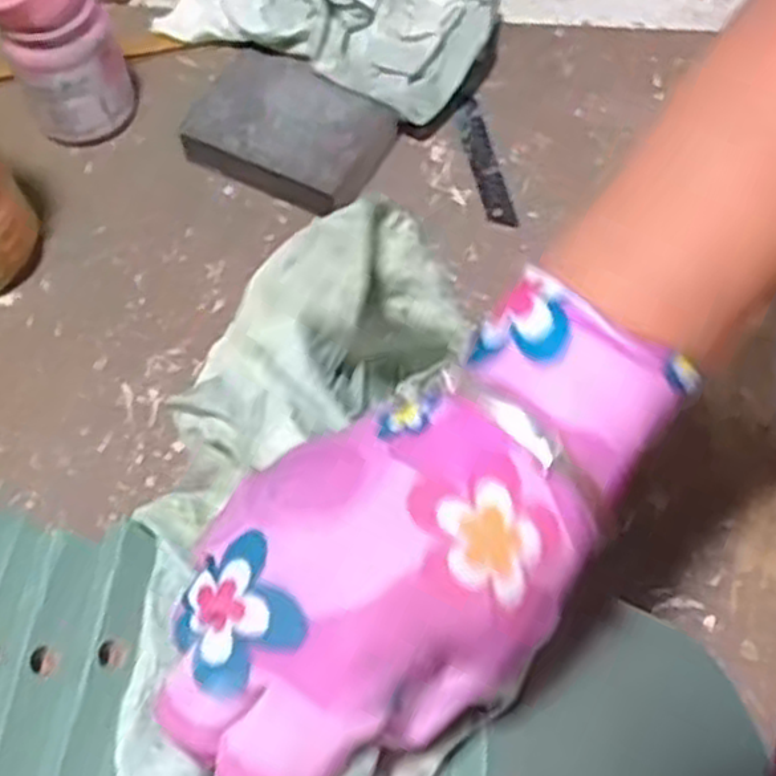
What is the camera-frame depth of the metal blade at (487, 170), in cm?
53.2
